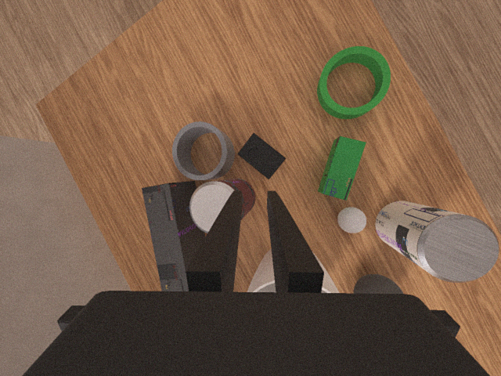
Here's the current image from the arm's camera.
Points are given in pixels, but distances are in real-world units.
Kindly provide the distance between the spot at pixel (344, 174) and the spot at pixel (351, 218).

2.6 inches

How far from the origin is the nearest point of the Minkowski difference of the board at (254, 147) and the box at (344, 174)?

2.6 inches

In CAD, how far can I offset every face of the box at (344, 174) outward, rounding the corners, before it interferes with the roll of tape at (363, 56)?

1.4 inches

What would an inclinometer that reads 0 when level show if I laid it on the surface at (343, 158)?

0°

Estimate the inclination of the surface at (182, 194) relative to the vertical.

0°

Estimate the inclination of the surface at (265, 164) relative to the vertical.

90°

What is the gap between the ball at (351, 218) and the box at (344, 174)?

0.6 inches

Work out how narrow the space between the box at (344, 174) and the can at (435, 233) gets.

2.4 inches

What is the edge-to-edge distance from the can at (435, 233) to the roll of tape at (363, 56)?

5.7 inches

